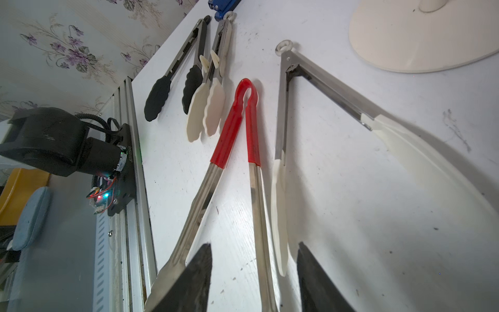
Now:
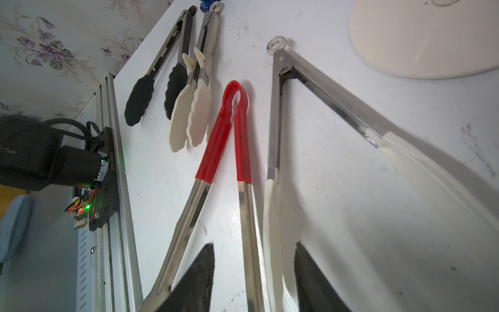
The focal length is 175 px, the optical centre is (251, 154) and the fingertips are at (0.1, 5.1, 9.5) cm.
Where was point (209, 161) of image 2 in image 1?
[222, 148]
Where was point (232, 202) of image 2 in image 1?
[242, 184]
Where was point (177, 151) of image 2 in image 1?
[192, 141]
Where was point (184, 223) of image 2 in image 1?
[199, 203]
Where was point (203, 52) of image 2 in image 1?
[218, 55]
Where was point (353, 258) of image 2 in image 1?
[353, 238]
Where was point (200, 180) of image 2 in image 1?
[213, 165]
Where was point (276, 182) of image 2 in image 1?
[283, 163]
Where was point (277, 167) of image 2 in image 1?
[284, 150]
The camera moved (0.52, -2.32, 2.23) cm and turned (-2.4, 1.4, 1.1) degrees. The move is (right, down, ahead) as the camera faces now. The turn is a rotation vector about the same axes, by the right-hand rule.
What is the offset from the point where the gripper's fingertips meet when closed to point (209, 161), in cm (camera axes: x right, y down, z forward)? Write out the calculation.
Same point in image 1: (222, 148)
Lens distortion: small
Without the rotation = (222, 148) rotated by (2.4, -1.4, -1.1) degrees = (217, 141)
Parallax in y = 141 - 161 = -20 px
Pixels from centre = 141 - 154 = -13 px
Depth = (focal length × move down - pixels from centre × move ahead) / parallax = (175 × (-2.32) - (-13) × 2.23) / (-20) = (-406 - (-28.99)) / (-20) = -377.01 / (-20) = 18.9 cm
Right of the camera = (x - centre x) × depth / focal length = (209 - 251) × 18.9 / 175 = -4.5 cm
Down from the camera = (y - centre y) × depth / focal length = (161 - 154) × 18.9 / 175 = 0.8 cm
Offset = (right, down, depth) - fingertips = (-4.5, 0.8, 18.9) - (0.1, 5.1, 9.5) = (-4.6, -4.3, 9.4) cm
If I closed now, would that point be between the fingertips? no
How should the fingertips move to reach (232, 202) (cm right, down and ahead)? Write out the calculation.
Same point in image 1: (242, 184)
Lens distortion: small
Without the rotation = (242, 184) rotated by (2.4, -1.4, -1.1) degrees = (238, 177)
Parallax in y = 177 - 202 = -25 px
Pixels from centre = 177 - 154 = 23 px
Depth = (focal length × move down - pixels from centre × move ahead) / parallax = (175 × (-2.32) - 23 × 2.23) / (-25) = (-406 - 51.29) / (-25) = -457.29 / (-25) = 18.3 cm
Right of the camera ≈ -2.0 cm
Down from the camera ≈ 4.6 cm
Offset = (right, down, depth) - fingertips = (-2.0, 4.6, 18.3) - (0.1, 5.1, 9.5) = (-2.1, -0.5, 8.8) cm
If I closed now, would that point be between the fingertips? no
